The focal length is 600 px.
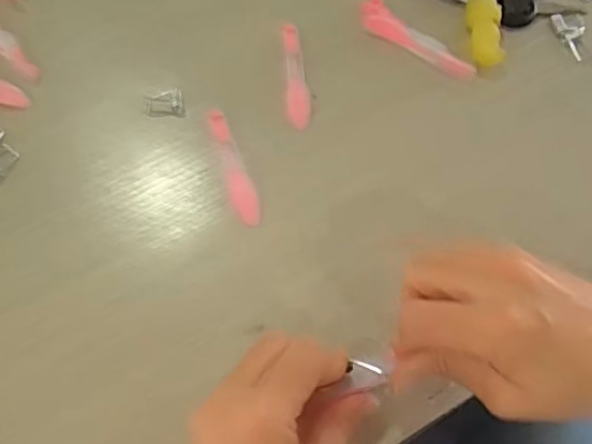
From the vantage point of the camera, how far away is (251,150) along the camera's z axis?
37.0cm

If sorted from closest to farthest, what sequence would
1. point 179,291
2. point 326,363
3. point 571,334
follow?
point 571,334, point 326,363, point 179,291

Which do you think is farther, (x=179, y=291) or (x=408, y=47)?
(x=408, y=47)

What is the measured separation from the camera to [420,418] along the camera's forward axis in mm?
306

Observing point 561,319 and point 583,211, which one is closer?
point 561,319

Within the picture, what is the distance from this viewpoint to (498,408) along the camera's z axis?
0.256 metres

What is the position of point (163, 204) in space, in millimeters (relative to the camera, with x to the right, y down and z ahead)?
(-78, -10, 352)

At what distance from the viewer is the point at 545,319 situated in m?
0.235

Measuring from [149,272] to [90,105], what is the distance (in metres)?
0.123

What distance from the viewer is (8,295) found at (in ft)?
1.097

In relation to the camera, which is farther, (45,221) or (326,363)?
(45,221)

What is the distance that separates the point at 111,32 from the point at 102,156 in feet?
0.321

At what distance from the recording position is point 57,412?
308 millimetres

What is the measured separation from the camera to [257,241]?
34.7cm

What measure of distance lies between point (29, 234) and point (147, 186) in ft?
0.236

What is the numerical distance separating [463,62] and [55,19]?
27.6 centimetres

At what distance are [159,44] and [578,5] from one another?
28.9cm

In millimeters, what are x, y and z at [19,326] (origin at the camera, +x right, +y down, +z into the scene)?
(-150, 57, 326)

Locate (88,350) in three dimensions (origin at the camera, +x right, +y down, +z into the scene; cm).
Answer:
(-11.1, 6.9, 32.2)

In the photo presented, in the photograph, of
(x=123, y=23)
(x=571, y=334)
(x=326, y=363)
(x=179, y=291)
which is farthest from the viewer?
(x=123, y=23)

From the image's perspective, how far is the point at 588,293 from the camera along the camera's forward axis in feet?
0.842

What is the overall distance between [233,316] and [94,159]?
131mm

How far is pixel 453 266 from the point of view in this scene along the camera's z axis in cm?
25.9
